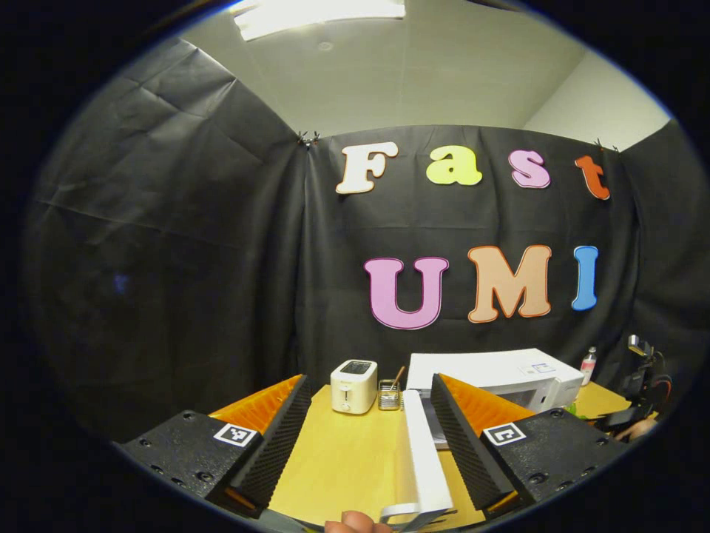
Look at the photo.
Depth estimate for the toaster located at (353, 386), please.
0.606 m.
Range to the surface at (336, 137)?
1.051 m.
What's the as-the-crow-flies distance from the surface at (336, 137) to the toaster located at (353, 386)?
1.233 m.
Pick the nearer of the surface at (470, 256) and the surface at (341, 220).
The surface at (470, 256).
